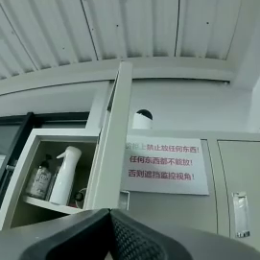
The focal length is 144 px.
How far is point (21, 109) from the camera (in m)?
1.645
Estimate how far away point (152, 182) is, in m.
0.321
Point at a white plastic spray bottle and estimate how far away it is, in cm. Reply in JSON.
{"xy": [64, 172], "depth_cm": 45.0}
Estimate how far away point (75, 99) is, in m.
1.395
